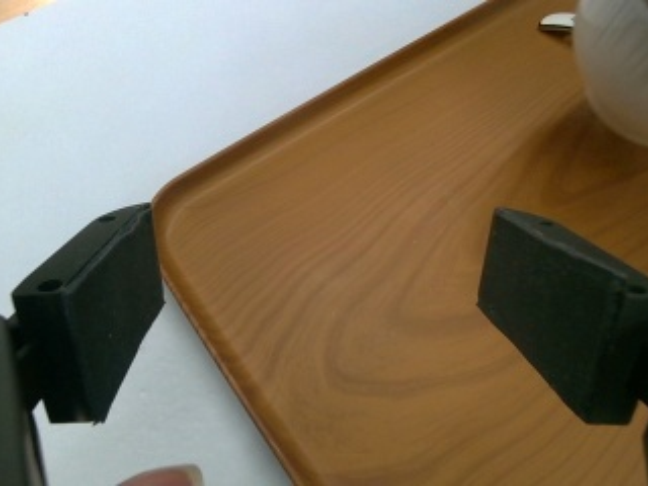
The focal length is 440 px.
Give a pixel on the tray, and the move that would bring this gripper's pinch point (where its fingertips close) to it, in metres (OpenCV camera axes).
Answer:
(349,304), offset (0.015, 0.033, 0.097)

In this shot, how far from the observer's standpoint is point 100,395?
7.5 centimetres

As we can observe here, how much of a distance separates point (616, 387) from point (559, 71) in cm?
25.6

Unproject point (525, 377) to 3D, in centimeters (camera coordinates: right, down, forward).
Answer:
(8.4, 5.6, 19.0)

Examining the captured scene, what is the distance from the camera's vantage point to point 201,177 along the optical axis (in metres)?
0.23

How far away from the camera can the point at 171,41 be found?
0.30 m

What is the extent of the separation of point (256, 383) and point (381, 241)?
3.55 inches

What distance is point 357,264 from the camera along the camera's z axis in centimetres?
21.5

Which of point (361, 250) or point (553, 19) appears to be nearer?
point (361, 250)

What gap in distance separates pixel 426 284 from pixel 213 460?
120mm

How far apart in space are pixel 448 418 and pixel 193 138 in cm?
19.9

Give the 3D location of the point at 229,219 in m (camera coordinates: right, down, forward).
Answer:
(-0.049, -0.012, 0.226)

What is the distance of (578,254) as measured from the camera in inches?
3.28

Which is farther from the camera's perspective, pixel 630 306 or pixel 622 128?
pixel 622 128

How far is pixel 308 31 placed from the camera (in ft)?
1.00

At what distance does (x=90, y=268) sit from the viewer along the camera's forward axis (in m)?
0.07

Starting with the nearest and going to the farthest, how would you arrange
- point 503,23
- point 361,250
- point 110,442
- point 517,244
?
point 517,244 < point 110,442 < point 361,250 < point 503,23

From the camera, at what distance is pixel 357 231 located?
22.3cm
